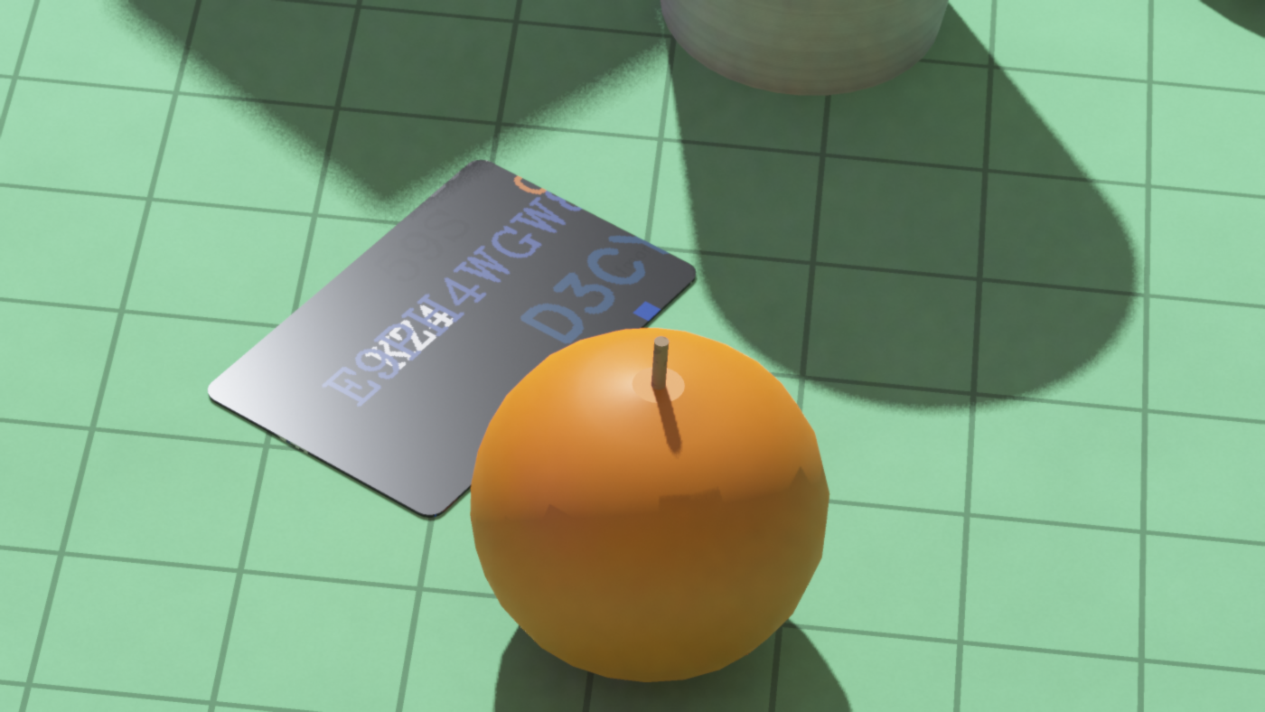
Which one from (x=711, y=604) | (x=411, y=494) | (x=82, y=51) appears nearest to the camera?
(x=711, y=604)

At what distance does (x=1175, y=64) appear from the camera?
0.968 metres

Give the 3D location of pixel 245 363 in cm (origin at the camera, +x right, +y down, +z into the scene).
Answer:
(-7.2, 0.1, 88.8)

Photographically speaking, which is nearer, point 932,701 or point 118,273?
point 932,701

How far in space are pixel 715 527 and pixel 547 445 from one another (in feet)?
0.105

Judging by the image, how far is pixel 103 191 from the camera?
923 millimetres

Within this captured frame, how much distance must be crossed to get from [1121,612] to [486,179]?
16.1 centimetres

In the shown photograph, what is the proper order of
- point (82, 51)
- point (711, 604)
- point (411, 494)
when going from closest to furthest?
point (711, 604)
point (411, 494)
point (82, 51)

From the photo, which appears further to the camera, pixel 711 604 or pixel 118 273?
pixel 118 273

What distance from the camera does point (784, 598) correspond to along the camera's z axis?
81.4cm

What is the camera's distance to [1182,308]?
914 millimetres

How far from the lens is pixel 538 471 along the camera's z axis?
80.4cm

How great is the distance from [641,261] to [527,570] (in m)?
0.123

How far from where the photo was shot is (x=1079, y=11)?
97.9cm

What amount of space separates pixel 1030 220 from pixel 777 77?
0.061 m

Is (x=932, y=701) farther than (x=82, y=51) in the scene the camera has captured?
No

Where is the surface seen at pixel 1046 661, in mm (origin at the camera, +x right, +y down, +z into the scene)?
(74, 54, 844)

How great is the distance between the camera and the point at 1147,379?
89.9 cm

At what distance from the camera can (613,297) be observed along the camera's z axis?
35.70 inches

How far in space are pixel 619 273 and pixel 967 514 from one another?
8.9 cm

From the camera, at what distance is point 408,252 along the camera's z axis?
2.996ft

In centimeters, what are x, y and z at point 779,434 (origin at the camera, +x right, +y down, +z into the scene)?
(2.5, 1.3, 81.0)

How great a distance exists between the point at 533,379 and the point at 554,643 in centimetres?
4.6
